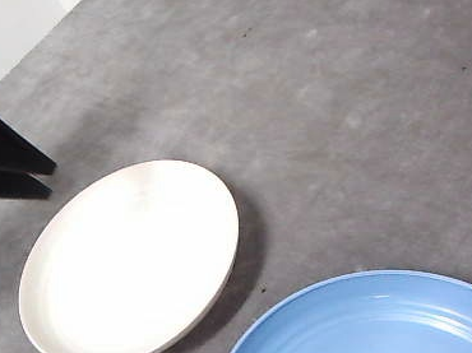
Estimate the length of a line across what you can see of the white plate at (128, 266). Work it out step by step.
Actual size ~ 19.6 cm
Edge pixels: (42, 352), (217, 177)
Size in pixels = sqrt((217 - 42)**2 + (352 - 177)**2) = 247 px
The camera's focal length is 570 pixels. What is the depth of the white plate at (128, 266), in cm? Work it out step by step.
Distance from the camera = focal length * actual size / size in pixels = 570 * 19.6 / 247 = 45.2 cm
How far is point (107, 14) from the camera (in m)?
0.785
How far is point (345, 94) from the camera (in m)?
0.495
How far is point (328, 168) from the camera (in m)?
0.456
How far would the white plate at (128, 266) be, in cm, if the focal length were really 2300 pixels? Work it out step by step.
Distance from the camera = focal length * actual size / size in pixels = 2300 * 19.6 / 247 = 182.5 cm
